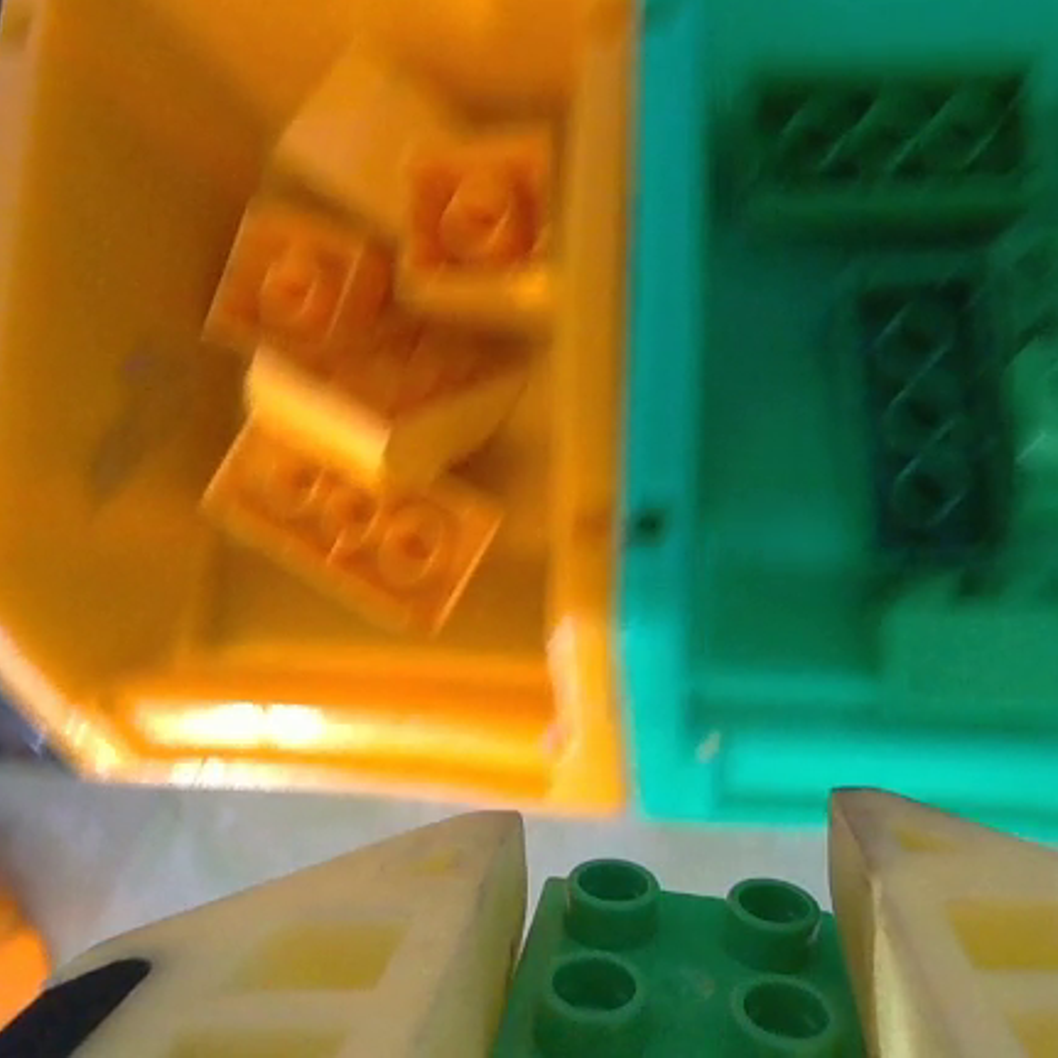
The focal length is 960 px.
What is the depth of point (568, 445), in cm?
15.6
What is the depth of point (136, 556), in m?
0.208
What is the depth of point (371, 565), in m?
0.215
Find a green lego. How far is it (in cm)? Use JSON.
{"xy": [904, 155], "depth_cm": 21.3}
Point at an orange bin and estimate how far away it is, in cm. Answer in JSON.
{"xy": [180, 13], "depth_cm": 20.3}
